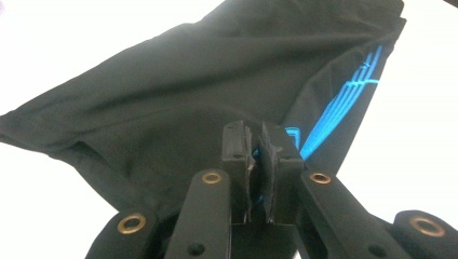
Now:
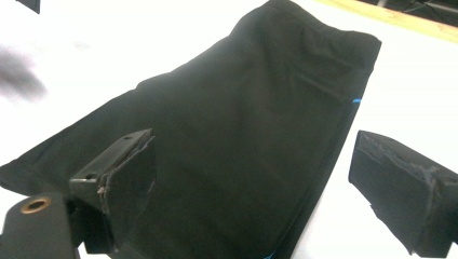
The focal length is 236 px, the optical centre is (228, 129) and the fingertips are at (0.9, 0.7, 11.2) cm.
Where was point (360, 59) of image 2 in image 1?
[389, 20]
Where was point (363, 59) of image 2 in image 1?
[392, 20]
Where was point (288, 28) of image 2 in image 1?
out of view
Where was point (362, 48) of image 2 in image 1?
[392, 8]
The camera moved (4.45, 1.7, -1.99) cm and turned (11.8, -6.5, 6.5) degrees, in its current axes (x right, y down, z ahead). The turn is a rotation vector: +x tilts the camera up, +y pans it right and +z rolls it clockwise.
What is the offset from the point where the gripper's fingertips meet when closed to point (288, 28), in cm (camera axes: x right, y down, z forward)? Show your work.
Same point in image 1: out of view, so can't triangulate
Depth ≈ 31.3 cm
Right of the camera ≈ 8.1 cm
Down from the camera ≈ -13.5 cm
From the fingertips = (right, down, depth) − fingertips = (8.1, -13.5, 31.3) − (0.9, 0.7, 11.2) = (7.2, -14.2, 20.1) cm
Would closing now pinch that exact spot? no
